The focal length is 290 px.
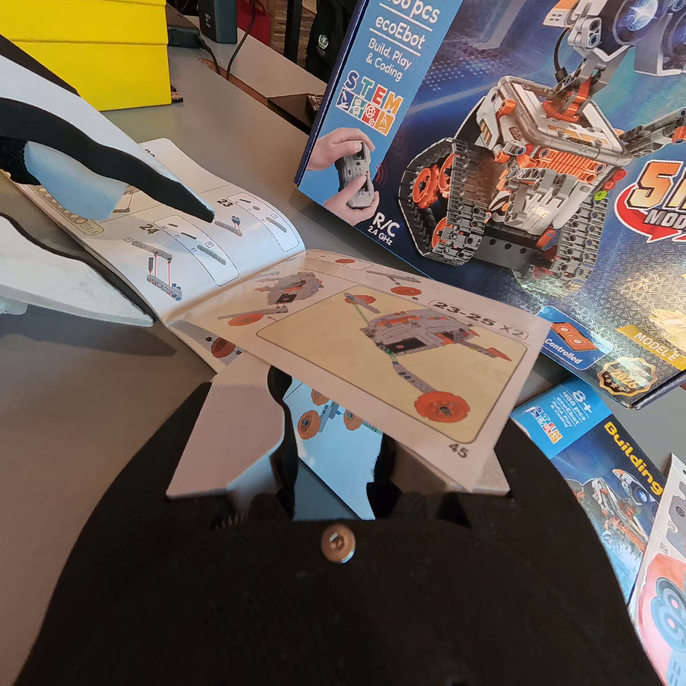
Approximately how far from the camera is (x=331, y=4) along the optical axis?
1.833 m

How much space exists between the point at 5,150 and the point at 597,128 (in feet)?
0.985

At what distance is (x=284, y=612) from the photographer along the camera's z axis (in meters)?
0.043

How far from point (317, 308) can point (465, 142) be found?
6.44 inches

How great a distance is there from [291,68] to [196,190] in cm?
41.5

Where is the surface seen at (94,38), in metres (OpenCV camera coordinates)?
(-0.205, -0.250, 0.237)

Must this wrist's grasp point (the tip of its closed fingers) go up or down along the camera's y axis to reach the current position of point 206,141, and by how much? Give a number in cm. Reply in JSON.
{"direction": "up", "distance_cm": 19.4}

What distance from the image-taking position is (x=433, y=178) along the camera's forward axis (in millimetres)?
209

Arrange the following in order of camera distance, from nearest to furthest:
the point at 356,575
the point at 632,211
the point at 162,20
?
the point at 356,575
the point at 632,211
the point at 162,20

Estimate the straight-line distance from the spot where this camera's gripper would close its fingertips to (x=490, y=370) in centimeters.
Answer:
8.0

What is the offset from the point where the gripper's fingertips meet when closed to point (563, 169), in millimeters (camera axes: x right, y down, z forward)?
(139, -95, 26)

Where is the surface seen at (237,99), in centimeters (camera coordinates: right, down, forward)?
(-13.5, -31.1, 36.8)

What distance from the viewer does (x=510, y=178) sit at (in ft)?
0.627

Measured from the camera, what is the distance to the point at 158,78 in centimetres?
29.0

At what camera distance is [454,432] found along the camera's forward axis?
0.246 ft

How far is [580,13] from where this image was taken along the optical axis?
156 millimetres

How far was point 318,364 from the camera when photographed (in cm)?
9.8

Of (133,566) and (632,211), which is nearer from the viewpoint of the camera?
(133,566)

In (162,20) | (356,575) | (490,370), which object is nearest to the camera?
(356,575)

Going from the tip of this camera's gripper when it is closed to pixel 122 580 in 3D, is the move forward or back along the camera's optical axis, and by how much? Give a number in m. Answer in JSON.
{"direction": "back", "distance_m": 0.104}

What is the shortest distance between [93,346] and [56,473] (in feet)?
0.213

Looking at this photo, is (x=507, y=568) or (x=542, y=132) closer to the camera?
(x=507, y=568)

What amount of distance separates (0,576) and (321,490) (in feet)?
0.402

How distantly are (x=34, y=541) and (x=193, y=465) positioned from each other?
0.108m

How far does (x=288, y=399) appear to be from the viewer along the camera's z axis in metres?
0.169

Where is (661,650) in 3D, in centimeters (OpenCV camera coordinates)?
(16.3, 15.7, 14.7)

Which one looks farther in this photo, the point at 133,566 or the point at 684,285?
the point at 684,285
